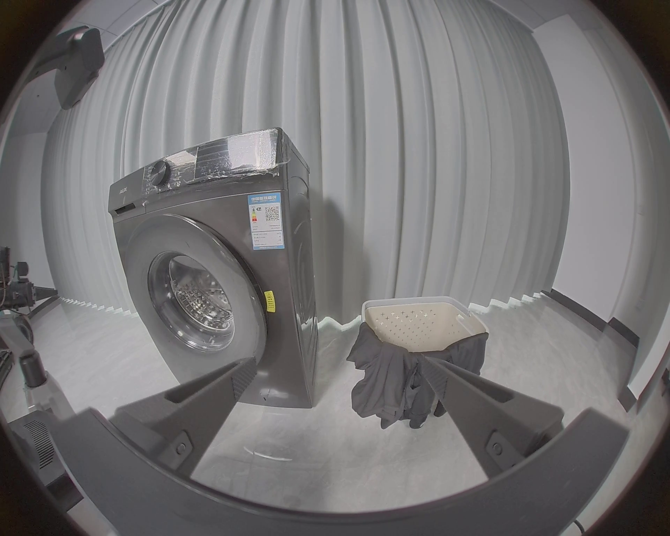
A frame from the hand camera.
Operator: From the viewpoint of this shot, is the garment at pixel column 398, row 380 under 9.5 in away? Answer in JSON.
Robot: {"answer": false}
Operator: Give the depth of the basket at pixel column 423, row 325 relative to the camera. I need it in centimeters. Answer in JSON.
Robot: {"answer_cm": 67.7}
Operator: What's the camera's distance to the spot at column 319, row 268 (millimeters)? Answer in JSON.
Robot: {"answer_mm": 941}
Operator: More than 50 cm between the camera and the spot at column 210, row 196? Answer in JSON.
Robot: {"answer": false}
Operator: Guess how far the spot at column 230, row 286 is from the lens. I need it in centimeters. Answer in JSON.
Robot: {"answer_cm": 34.8}
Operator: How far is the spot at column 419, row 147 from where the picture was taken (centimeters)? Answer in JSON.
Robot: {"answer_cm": 75.7}
